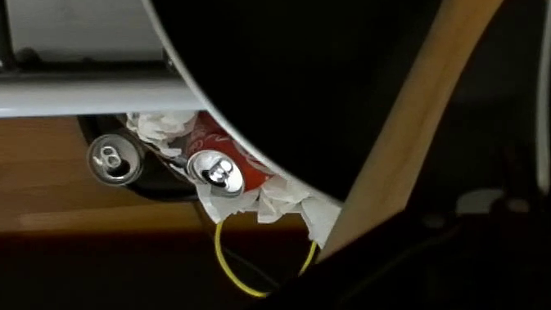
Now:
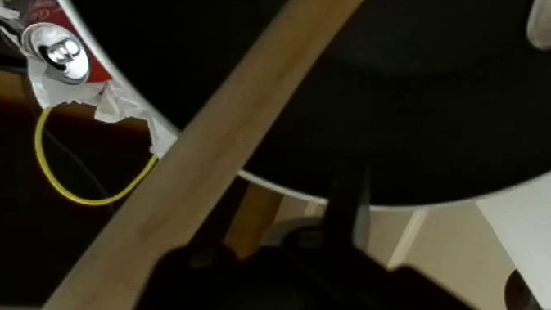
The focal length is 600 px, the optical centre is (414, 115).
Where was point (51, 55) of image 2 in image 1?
[212, 176]
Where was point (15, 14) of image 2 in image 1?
[178, 151]
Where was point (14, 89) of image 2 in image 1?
[191, 219]
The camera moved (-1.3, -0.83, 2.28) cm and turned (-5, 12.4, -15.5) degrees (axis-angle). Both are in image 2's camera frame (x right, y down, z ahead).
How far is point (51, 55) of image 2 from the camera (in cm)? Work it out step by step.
In image 1: (212, 176)
Lens distortion: small
With the camera's turn undone = (212, 176) rotated by (5, -12.4, 15.5) degrees = (52, 47)
Parallax in y = 47 − 55 = -8 px, too small to triangulate
Depth ≈ 46.2 cm
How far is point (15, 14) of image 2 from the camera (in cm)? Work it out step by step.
In image 1: (178, 151)
Lens distortion: small
With the camera's turn undone = (178, 151) rotated by (5, -12.4, 15.5) degrees = (18, 9)
Parallax in y = 9 − 14 = -5 px, too small to triangulate
Depth ≈ 47.9 cm
